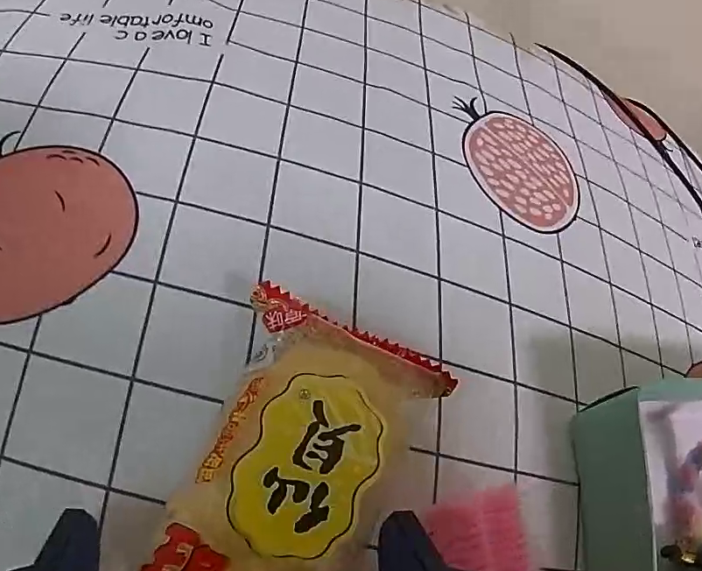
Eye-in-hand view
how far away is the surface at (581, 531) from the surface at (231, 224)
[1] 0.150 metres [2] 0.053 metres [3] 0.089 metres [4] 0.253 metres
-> 1
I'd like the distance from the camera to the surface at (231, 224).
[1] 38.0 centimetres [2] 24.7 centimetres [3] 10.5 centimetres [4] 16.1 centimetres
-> 4
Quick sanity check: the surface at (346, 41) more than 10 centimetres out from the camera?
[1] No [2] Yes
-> 2
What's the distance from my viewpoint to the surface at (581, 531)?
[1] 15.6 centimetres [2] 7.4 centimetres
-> 1
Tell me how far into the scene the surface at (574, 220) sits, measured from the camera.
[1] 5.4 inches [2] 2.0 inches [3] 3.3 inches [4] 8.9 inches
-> 4
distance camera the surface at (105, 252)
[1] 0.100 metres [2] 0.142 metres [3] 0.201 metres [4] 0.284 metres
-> 2
